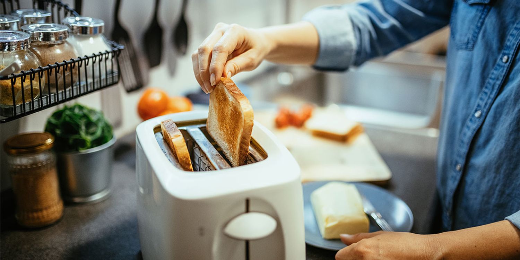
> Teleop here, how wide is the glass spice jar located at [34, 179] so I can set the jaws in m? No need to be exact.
0.07 meters
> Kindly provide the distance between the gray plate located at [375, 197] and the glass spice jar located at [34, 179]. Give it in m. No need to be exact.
0.57 meters
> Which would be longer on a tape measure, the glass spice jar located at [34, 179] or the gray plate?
the gray plate
